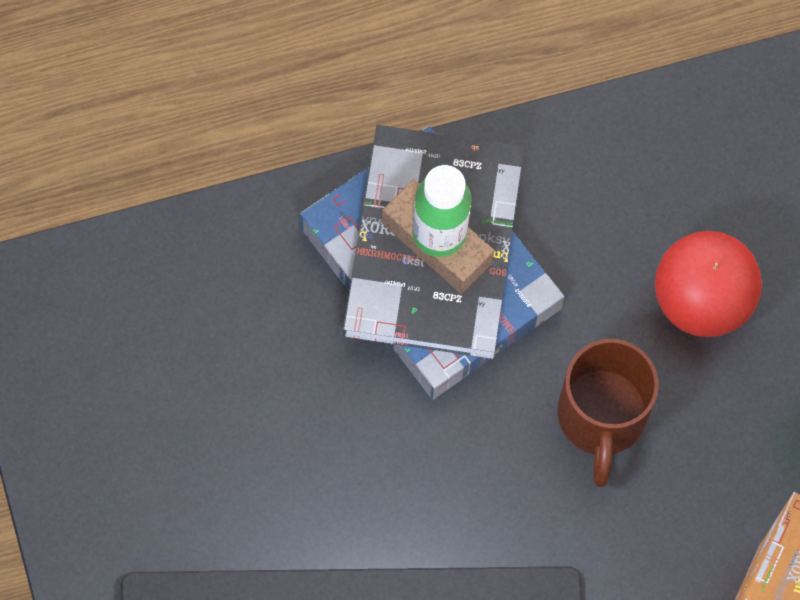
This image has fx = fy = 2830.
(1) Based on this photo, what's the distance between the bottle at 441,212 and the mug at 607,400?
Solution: 0.24 m
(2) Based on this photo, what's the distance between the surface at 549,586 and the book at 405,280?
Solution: 0.27 m
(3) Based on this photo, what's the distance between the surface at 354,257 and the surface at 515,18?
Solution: 1.14 m
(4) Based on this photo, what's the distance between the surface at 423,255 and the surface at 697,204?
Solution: 0.25 m
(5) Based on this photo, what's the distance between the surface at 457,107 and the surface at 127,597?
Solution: 1.24 m
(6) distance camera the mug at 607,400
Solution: 2.26 m
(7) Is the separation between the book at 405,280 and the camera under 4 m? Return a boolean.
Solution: True
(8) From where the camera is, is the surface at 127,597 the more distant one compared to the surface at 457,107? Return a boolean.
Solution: False
